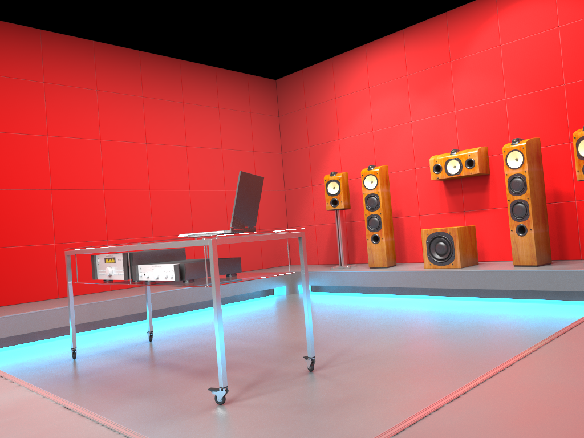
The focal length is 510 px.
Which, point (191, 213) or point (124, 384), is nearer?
point (124, 384)

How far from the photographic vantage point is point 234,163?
6.20 m

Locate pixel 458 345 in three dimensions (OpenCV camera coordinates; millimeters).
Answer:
(889, 679, 2706)

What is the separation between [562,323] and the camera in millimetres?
3055

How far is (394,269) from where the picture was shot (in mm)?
4824

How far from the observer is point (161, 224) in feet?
17.8

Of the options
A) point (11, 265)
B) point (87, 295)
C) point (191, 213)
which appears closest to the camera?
point (11, 265)

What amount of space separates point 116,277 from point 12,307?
1964 mm

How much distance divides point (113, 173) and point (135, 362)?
2.67 m

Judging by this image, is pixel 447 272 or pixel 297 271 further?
pixel 297 271

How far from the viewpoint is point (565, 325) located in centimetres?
299

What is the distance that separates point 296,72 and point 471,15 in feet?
7.73

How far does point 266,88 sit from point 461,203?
10.0 ft

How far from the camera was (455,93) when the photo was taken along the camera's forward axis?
501 centimetres

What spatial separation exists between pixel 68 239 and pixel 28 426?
12.4 ft

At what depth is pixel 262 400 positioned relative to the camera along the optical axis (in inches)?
81.4

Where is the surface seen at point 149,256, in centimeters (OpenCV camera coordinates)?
(-77, 20, 274)

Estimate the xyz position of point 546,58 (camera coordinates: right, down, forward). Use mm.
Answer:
(2213, -1399, 4406)

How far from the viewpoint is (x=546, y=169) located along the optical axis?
4440mm

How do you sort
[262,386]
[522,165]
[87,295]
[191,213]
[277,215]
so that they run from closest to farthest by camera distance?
[262,386], [522,165], [87,295], [191,213], [277,215]

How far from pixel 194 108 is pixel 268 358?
12.6 ft

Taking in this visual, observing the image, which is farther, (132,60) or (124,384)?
(132,60)

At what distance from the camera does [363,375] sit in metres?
2.30
